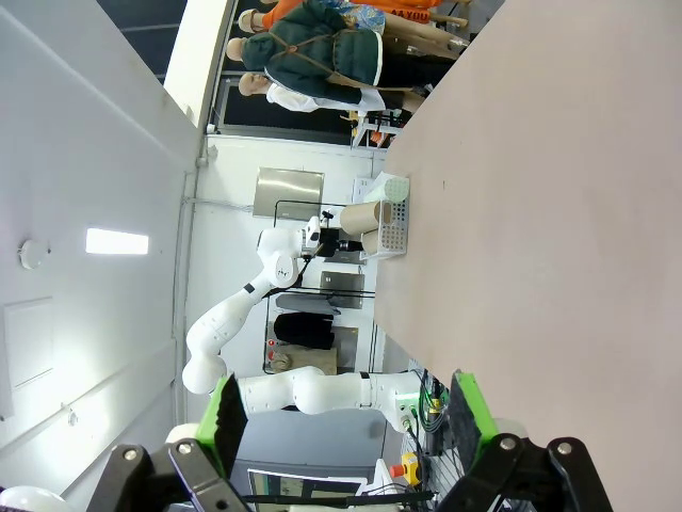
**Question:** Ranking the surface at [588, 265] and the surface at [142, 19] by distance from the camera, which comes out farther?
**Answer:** the surface at [142, 19]

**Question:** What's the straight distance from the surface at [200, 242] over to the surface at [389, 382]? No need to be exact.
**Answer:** 3.7 metres

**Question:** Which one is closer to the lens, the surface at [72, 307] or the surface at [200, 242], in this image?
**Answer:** the surface at [72, 307]

